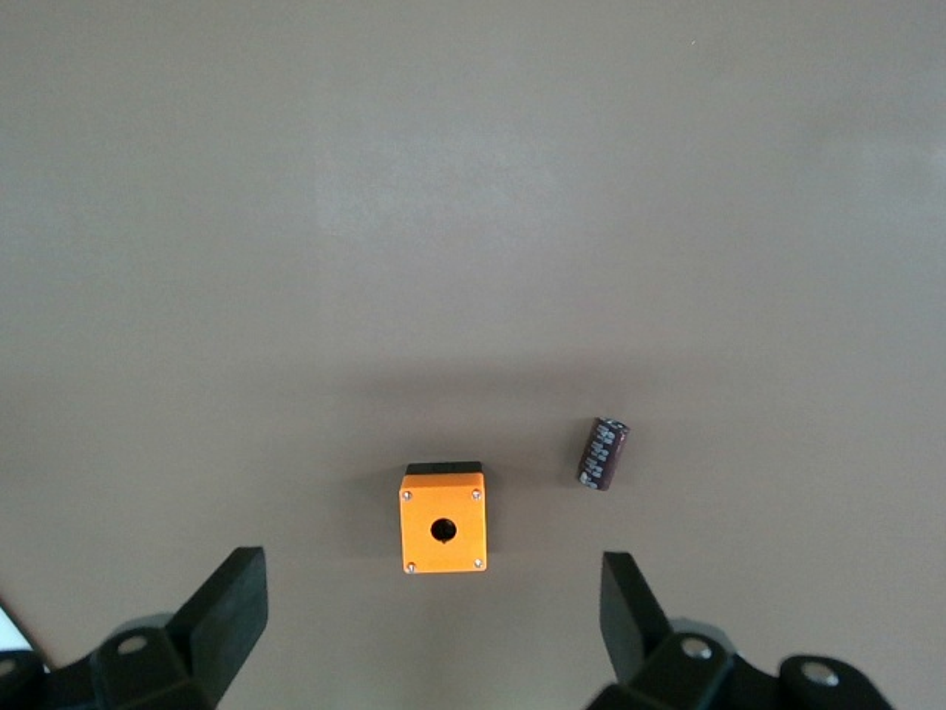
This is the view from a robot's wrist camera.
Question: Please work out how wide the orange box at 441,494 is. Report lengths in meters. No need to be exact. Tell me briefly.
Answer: From the image, the width of the orange box at 441,494 is estimated at 0.07 m.

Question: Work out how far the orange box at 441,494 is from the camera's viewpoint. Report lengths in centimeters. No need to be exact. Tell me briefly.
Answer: The camera sees the orange box at 441,494 at a depth of 49 cm.

